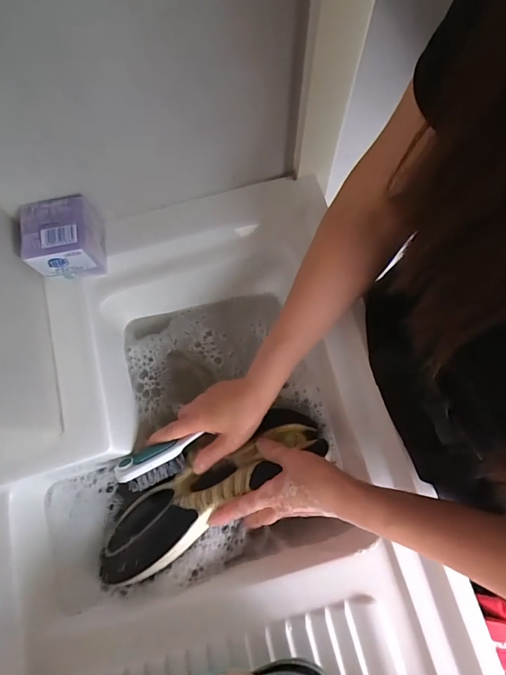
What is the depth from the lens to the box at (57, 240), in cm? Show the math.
Opposite edges: (19, 234), (105, 234)
Real span across the line of sight ≈ 10.1 cm
Span in pixels = 105 - 19 = 86 px
Focal length ≈ 390 px
Depth = focal length * real span / span in pixels = 390 * 10.1 / 86 = 45.8 cm
